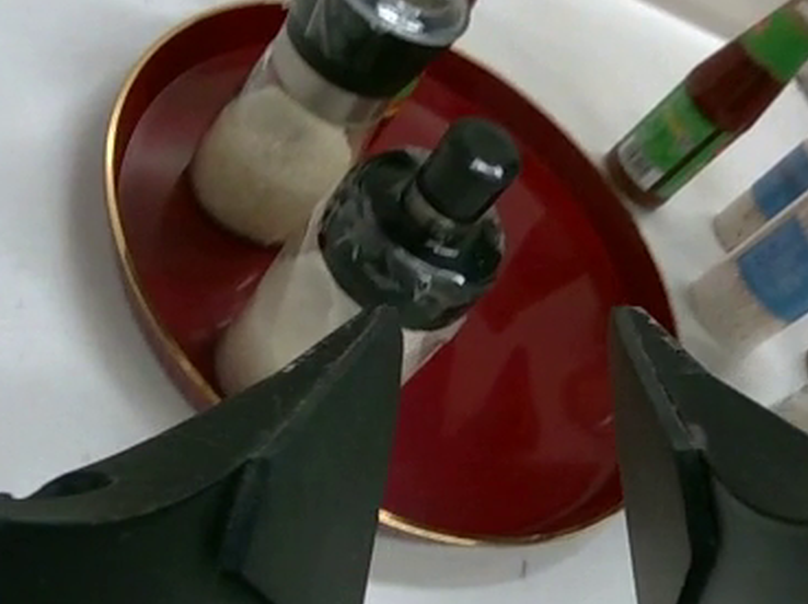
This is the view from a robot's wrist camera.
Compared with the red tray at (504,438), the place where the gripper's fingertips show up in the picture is higher.
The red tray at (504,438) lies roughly 24.3 cm from the fingertips.
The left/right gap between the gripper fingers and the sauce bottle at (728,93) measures 12.5 cm right.
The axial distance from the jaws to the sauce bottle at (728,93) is 31.1 cm.
